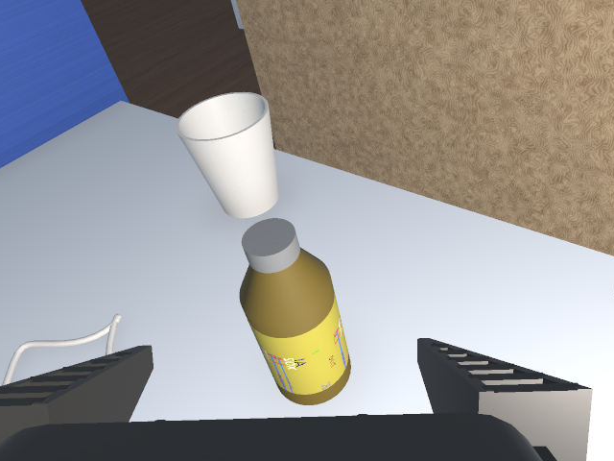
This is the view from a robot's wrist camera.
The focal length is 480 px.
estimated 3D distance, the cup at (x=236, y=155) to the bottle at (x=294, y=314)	209 mm.
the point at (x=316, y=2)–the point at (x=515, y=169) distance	421 mm.
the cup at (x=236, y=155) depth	432 mm.
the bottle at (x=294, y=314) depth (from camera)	265 mm.
